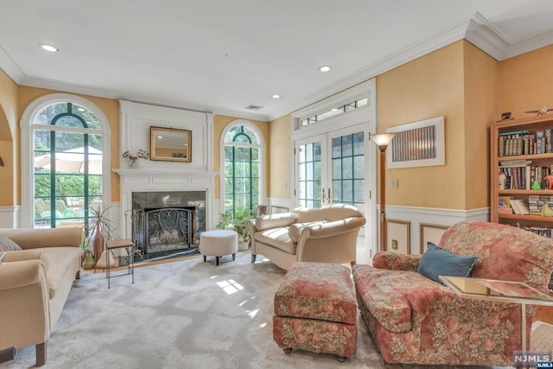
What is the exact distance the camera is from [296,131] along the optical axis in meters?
5.03

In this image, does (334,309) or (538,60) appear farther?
(538,60)

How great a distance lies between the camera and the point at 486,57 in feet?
9.52

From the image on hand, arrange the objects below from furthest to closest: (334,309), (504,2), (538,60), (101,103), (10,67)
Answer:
(101,103), (10,67), (538,60), (504,2), (334,309)

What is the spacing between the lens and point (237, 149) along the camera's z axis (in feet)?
18.5

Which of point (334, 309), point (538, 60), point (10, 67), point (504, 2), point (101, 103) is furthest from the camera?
point (101, 103)

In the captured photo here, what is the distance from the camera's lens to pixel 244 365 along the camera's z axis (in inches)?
69.3

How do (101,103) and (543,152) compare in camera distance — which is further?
(101,103)

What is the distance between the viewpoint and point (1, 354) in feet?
5.89

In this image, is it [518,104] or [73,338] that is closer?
[73,338]

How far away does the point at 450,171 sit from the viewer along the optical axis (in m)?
2.77

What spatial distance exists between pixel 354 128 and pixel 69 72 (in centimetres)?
398

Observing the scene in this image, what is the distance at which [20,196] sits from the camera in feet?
12.4

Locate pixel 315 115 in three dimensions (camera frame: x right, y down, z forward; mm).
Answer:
(701, -1233, 4777)

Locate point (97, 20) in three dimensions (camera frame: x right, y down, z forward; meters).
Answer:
(-1.64, -1.51, 2.46)

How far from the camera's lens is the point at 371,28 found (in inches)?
103

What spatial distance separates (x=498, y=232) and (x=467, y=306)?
2.09 feet

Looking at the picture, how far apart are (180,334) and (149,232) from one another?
9.53 ft

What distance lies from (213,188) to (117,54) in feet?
8.96

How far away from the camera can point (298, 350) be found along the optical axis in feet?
6.30

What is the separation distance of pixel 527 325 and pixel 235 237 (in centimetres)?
321

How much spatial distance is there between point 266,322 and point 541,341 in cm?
209

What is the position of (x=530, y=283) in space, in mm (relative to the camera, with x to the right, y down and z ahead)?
(1444, 566, 1524)
